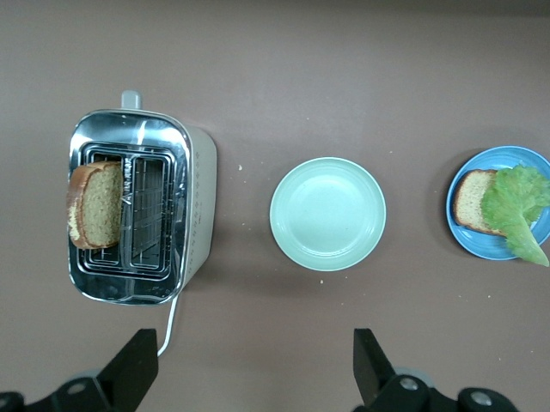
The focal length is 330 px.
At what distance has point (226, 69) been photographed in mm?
562

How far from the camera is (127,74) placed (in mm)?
564

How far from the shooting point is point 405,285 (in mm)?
612

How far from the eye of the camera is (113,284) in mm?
423

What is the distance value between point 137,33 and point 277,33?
234 mm

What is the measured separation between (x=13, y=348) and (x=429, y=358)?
0.801 meters

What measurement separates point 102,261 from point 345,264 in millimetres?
382

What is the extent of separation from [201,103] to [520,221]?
57.2 centimetres

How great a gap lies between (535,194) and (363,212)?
0.288m

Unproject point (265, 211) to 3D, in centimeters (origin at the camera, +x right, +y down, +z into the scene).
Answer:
(-2.1, 0.3, 59.5)

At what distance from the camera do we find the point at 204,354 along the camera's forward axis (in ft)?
2.086

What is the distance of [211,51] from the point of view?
55.8cm

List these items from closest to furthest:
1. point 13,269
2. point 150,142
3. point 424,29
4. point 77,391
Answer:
point 77,391
point 150,142
point 424,29
point 13,269

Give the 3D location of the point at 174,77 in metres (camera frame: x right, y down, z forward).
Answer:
(-0.177, -0.226, 0.564)

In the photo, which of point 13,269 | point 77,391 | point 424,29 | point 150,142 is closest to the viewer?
point 77,391

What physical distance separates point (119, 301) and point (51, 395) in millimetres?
358

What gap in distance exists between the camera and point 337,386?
0.642 m

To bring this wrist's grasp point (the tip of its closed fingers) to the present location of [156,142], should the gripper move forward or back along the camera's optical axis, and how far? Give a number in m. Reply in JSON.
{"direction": "forward", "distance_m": 0.234}

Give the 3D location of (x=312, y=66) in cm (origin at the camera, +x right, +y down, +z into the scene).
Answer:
(5.8, -24.3, 56.0)

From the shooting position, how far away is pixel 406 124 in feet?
1.879

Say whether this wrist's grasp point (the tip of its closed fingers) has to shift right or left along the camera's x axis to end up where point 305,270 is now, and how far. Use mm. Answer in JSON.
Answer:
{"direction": "right", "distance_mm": 61}

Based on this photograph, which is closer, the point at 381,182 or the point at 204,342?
the point at 381,182

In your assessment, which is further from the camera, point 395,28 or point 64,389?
point 395,28

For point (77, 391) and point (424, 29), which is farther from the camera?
point (424, 29)

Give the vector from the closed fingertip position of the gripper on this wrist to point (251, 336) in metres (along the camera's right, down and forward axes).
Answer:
(-0.040, 0.177, 0.465)

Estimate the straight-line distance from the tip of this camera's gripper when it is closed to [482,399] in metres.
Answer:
0.099

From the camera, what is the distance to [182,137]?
39.9 centimetres
